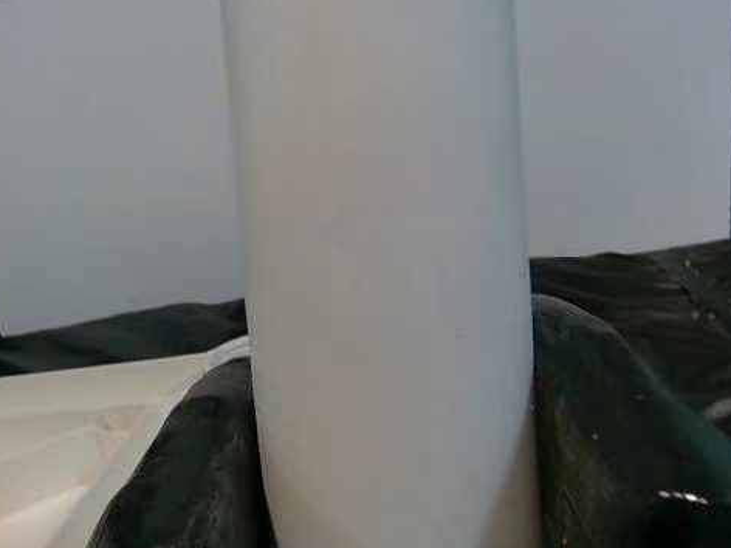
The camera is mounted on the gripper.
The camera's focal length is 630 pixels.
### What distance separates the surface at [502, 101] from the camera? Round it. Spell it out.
Seven centimetres

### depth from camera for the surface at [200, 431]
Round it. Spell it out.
Seven centimetres

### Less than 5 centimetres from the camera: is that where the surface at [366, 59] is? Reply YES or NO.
NO

